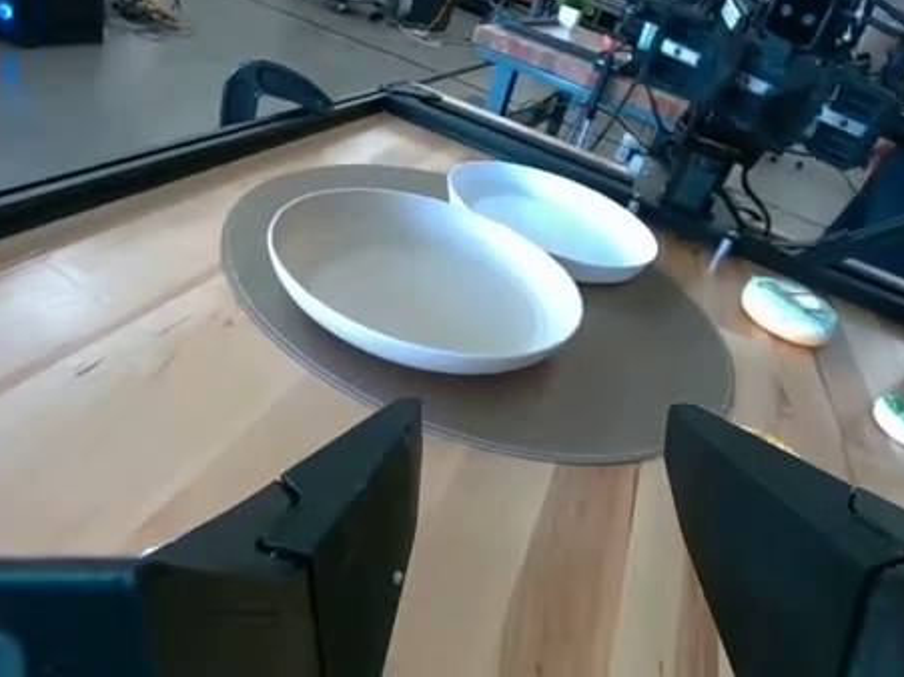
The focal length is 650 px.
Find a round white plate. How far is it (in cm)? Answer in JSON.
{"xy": [421, 283], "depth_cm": 43.3}
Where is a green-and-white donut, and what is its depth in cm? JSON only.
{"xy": [786, 309], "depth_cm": 57.5}
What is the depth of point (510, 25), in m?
1.96
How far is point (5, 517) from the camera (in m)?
0.23
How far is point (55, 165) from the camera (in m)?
2.22
